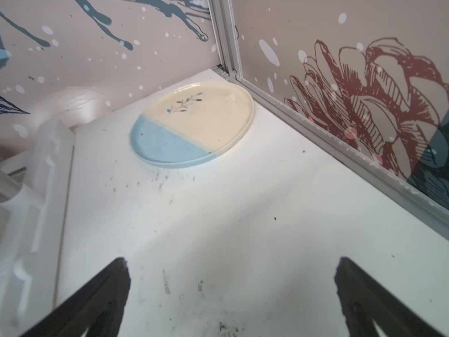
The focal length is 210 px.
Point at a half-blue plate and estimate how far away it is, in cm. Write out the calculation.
Position in the image: (191, 123)
Edge pixels: (136, 154), (249, 95)
Size in pixels = sqrt((249 - 136)^2 + (154 - 95)^2) = 127 px
True size ≈ 20.3 cm
Distance = focal length * true size / size in pixels = 210 * 20.3 / 127 = 33.6 cm
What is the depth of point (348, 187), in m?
0.220
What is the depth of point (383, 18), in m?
0.208
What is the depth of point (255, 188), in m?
0.241
